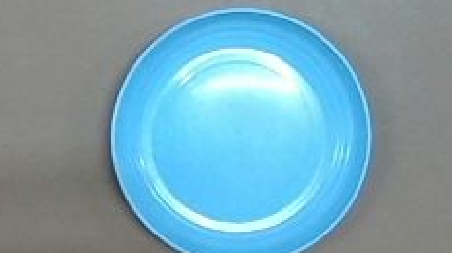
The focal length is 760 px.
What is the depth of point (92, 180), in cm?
60.5
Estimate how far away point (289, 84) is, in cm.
58.7
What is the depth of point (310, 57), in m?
0.58
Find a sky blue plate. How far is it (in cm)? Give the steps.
Pixel: (240, 133)
Edge pixels: (112, 137), (371, 137)
Apparent size = 371 − 112 = 259 px
Actual size ≈ 19.7 cm
Depth = focal length × actual size ÷ apparent size = 760 × 19.7 ÷ 259 = 57.8 cm
